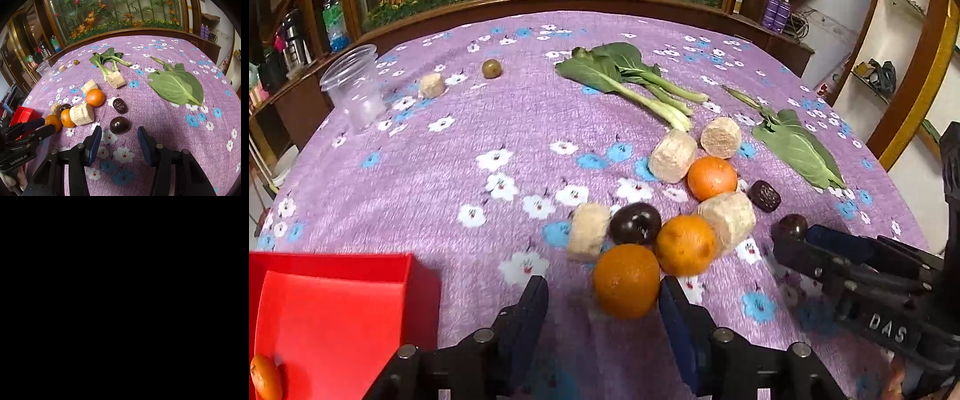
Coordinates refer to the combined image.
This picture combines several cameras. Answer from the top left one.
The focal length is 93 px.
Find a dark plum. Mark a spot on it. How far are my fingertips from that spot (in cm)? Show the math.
Where the fingertips would meet: at (119, 129), depth ≈ 12.9 cm
Dark plum: at (119, 125), depth ≈ 11.8 cm
Ahead = object depth − fingertip depth = 11.8 − 12.9 = -1.1 cm
Right of the fingertips ≈ 0.0 cm
Down from the fingertips ≈ -0.9 cm
Total distance = √(ahead² + right² + down²) = √((-1.1)² + 0.0² + (-0.9)²) = 1.4 cm
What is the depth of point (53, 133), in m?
0.13
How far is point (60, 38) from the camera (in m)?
0.92
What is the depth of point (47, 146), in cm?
13.2
